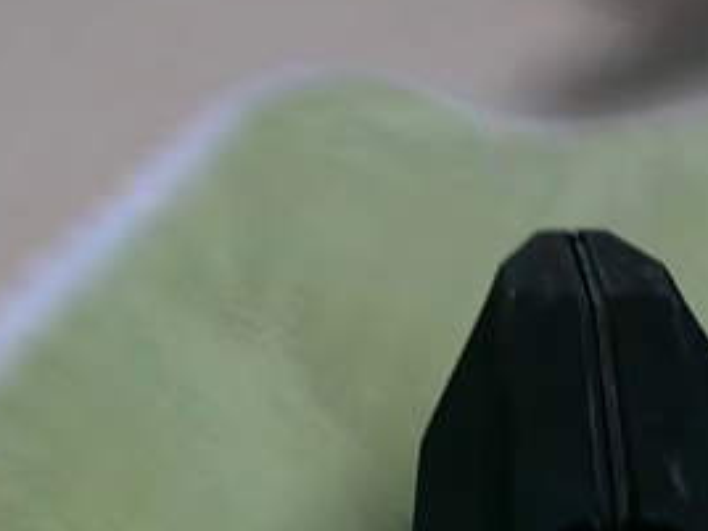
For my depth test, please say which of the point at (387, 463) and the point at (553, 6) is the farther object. point at (553, 6)
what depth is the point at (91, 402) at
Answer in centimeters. 20.3
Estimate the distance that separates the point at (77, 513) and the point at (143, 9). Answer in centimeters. 22.2
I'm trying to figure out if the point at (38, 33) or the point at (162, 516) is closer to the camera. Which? point at (162, 516)
